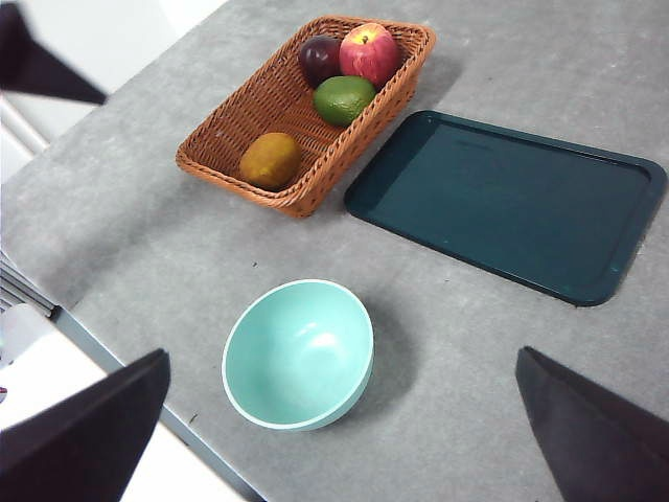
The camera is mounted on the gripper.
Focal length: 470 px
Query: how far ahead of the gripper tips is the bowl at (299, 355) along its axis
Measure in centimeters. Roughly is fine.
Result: 24 cm
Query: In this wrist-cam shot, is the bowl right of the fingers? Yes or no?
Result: no
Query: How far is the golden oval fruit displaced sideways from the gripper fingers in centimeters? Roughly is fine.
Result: left by 7 cm
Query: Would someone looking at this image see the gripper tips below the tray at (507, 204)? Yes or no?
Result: yes
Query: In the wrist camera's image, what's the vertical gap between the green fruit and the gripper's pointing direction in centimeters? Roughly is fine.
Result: up by 4 cm
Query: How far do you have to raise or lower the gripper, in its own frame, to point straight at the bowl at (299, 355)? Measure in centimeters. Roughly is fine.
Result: down by 16 cm
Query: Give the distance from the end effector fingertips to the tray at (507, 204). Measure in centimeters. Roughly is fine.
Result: 36 cm
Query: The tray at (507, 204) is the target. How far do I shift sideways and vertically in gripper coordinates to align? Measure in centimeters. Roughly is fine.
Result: right by 15 cm and down by 5 cm
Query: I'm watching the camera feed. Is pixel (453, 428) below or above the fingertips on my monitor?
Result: below
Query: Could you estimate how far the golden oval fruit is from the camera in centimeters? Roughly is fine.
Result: 50 cm
